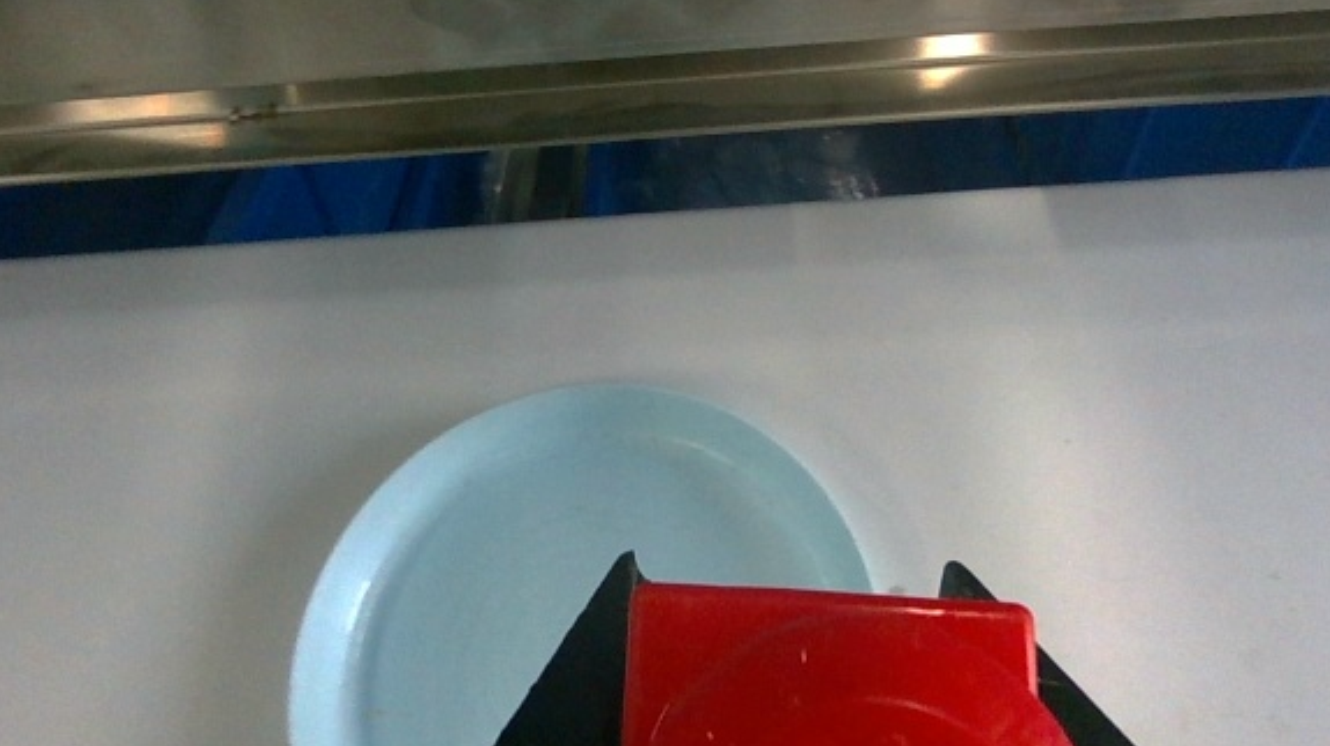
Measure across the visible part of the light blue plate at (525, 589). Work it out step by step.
Physical span ≈ 17.8 cm
Edge pixels: (290, 734), (771, 440)
Apparent span = √((771 - 290)² + (734 - 440)²) = 564 px
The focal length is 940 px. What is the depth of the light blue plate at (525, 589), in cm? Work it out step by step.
Depth = focal length · physical span / apparent span = 940 · 17.8 / 564 = 29.7 cm
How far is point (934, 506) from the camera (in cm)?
32.6
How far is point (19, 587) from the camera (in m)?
0.33
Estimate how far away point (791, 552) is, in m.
0.32
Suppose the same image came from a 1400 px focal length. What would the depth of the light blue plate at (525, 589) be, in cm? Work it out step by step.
Depth = focal length · physical span / apparent span = 1400 · 17.8 / 564 = 44.2 cm
